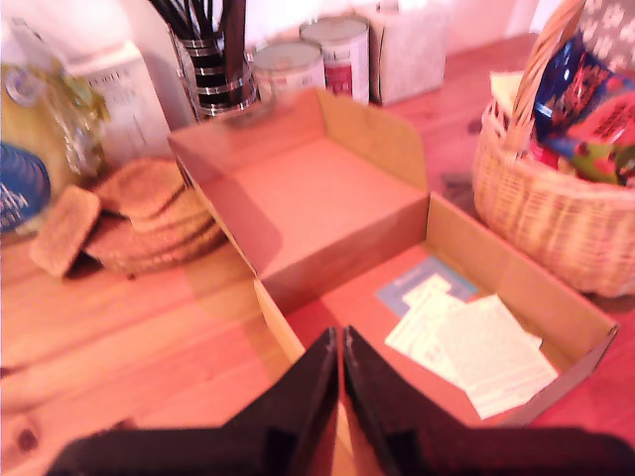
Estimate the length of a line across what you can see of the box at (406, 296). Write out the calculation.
Physical size ≈ 42.9 cm
Edges: (224, 120), (533, 418)
Size in pixels = √((533 - 224)² + (418 - 120)²) = 429 px
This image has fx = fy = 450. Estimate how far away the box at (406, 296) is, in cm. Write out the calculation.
Distance from the camera = focal length · physical size / size in pixels = 450 · 42.9 / 429 = 45.0 cm
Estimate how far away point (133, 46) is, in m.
0.565
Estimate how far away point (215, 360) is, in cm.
40.3
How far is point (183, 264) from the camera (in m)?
0.495
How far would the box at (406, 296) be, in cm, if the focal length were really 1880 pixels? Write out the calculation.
Distance from the camera = focal length · physical size / size in pixels = 1880 · 42.9 / 429 = 188.0 cm
